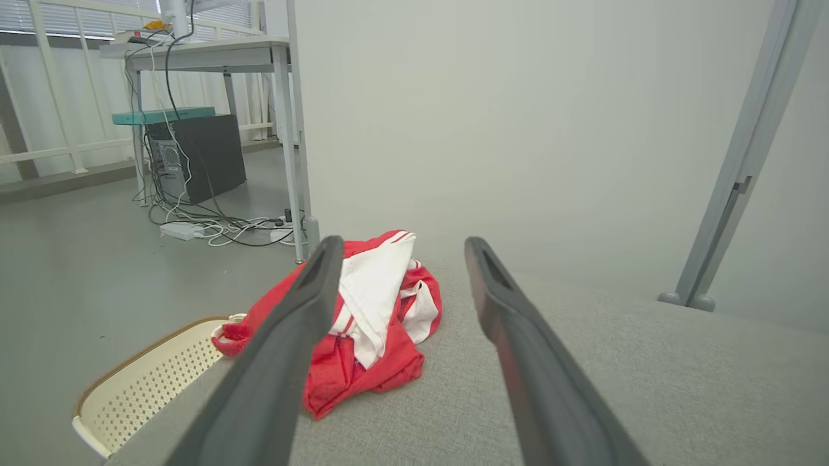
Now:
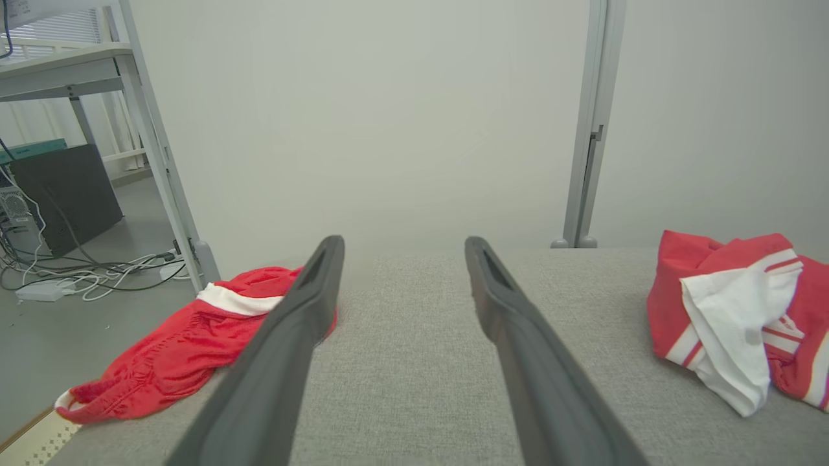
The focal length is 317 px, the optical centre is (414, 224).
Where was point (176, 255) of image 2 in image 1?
[285, 222]
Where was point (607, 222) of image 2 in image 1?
[733, 285]
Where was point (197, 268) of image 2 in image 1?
[302, 238]
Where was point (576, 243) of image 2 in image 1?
[689, 301]
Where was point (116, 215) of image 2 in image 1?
[242, 177]
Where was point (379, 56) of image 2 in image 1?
[510, 72]
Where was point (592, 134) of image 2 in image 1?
[736, 185]
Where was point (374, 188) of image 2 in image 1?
[477, 198]
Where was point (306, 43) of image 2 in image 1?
[441, 53]
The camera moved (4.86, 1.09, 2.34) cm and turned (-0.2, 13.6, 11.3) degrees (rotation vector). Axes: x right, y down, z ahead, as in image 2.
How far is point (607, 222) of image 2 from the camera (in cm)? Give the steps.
In image 1: (733, 285)
Lens distortion: too large to triangulate
Estimated depth ≈ 74.5 cm
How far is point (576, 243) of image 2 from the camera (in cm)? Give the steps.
In image 1: (689, 301)
Lens distortion: too large to triangulate
Estimated depth ≈ 77.7 cm
